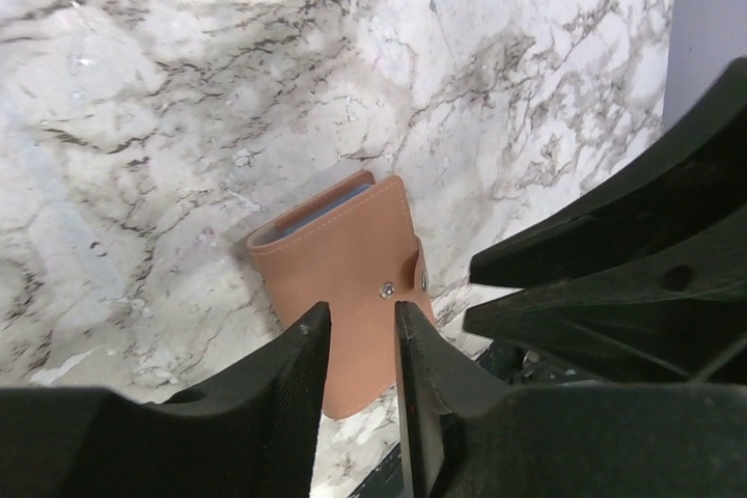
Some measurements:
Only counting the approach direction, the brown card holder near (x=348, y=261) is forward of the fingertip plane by 4.6 centimetres.
